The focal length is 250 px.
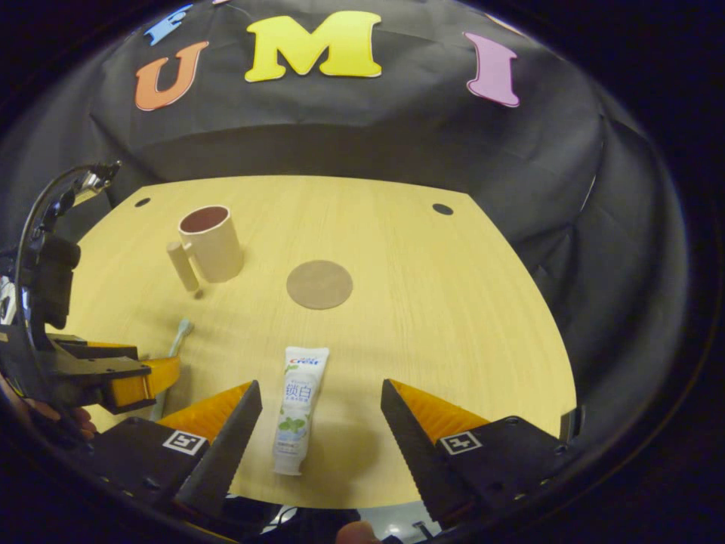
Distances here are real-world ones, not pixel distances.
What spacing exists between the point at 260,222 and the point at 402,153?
0.411m

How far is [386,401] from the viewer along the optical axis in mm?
137

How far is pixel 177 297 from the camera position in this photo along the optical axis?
0.266m

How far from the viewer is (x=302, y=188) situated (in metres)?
0.530

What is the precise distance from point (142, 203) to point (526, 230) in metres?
1.166

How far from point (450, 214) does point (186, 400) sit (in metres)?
0.609

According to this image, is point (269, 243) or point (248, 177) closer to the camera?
point (269, 243)

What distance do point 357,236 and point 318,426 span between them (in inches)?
12.94

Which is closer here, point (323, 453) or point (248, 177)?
point (323, 453)

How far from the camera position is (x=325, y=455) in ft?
0.542

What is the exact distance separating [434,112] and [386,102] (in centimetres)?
12.2

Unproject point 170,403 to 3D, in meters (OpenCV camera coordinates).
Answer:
(-0.200, 0.164, 0.161)

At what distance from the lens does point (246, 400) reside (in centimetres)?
10.6

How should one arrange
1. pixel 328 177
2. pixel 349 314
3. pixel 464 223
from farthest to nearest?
pixel 328 177, pixel 464 223, pixel 349 314

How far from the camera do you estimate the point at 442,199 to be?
0.586 meters

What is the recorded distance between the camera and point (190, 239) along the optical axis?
0.237 metres

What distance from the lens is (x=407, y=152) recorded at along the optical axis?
0.553m

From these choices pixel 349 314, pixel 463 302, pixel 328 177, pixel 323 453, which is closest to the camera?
pixel 323 453

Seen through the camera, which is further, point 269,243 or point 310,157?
point 310,157

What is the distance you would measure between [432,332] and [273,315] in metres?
0.199

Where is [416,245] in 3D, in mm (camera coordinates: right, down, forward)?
(95, -51, 415)

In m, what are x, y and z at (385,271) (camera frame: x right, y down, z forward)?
(0.034, -0.001, 0.356)

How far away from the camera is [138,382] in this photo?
4.14 inches
